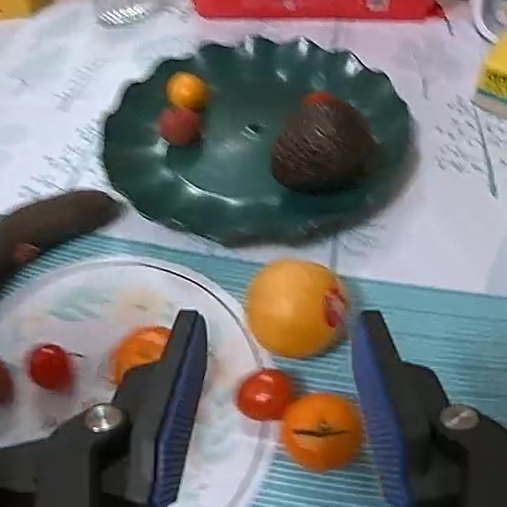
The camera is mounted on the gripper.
### Where the small orange fruit near [188, 89] is the reference, is the tomato near [265, 393] right or left of it in the photo?
right

### With the small orange fruit near [188, 89] as reference, answer right or left: where is the dark avocado in the image?
right

### In the frame, which way do you look from the tomato near [265, 393] to find the small orange fruit near [188, 89]: down or up?
up

### Given a maximum jaw aperture of 0.1 m, is the dark avocado too wide to be grasped between the jaws? Reply YES or NO.
NO

### Is the small orange fruit near [188, 89] at a smaller or larger distance from the camera than the tomato near [265, 393]? Say closer or farther.
farther

### Answer down or up: on screen, which way is the tomato near [265, 393] from the dark avocado?
down

